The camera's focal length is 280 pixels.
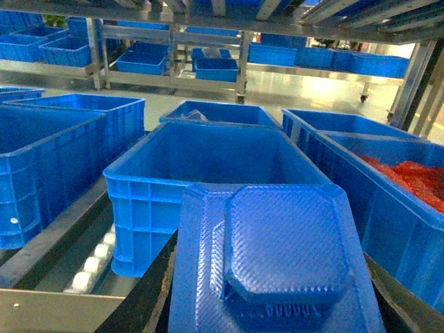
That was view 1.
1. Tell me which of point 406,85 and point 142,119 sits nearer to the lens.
point 406,85
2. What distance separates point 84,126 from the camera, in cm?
64.6 cm
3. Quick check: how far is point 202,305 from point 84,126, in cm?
68.4 cm
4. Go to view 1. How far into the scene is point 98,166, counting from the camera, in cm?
73.7 cm
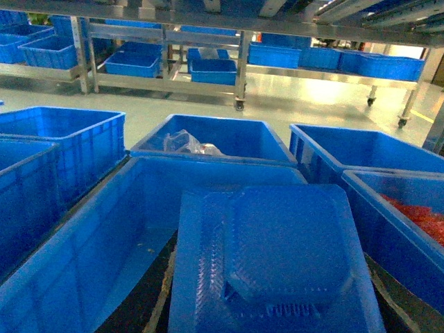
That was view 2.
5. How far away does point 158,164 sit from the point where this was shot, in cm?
54.7 cm
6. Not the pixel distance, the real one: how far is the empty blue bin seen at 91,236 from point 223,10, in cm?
71.0 cm
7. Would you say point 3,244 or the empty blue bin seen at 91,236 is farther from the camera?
point 3,244
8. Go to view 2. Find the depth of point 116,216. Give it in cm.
42.2 cm
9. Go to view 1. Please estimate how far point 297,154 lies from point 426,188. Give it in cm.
32.0 cm
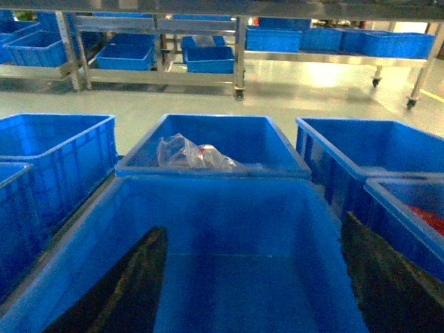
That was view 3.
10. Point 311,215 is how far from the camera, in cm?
42.3 cm
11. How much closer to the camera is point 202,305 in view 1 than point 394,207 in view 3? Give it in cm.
32.7 cm
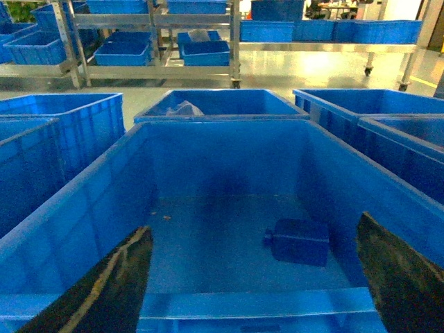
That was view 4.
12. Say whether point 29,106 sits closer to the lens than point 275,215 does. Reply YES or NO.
NO
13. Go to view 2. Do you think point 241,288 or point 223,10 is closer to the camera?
point 241,288
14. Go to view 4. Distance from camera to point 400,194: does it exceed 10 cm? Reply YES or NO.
YES
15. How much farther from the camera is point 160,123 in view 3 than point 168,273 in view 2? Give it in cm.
73.7 cm
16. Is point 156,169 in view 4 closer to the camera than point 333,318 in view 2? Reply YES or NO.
NO
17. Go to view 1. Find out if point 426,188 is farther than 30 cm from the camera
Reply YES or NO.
YES
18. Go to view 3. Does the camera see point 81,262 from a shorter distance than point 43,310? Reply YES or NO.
NO
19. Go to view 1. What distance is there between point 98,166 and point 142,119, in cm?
48.5 cm
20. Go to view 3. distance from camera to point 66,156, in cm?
62.5 cm
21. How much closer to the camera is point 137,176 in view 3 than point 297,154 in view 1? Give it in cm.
8.8 cm
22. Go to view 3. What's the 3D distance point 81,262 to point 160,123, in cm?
55.2 cm
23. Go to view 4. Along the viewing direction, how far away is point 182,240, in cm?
44.6 cm
